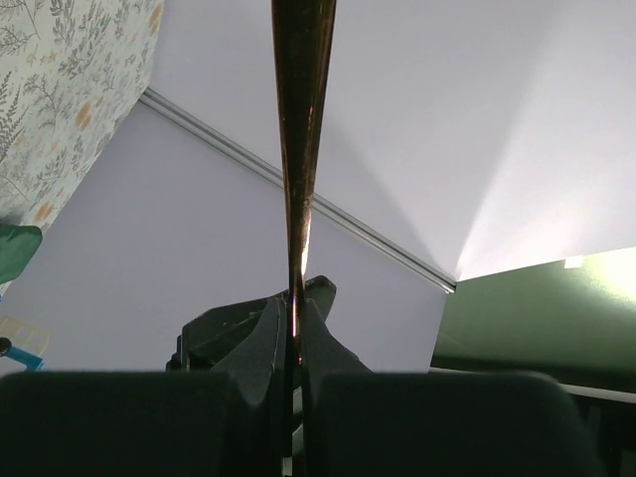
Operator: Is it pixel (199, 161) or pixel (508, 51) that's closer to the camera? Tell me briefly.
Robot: Pixel (508, 51) is nearer.
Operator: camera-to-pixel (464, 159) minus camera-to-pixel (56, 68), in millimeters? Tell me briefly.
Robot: Around 343 mm, I think.
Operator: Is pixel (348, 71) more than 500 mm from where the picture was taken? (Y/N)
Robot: Y
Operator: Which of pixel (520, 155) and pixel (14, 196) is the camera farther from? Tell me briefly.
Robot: It's pixel (520, 155).
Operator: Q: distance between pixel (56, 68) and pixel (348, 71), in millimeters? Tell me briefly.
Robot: Roughly 409 mm in a straight line.
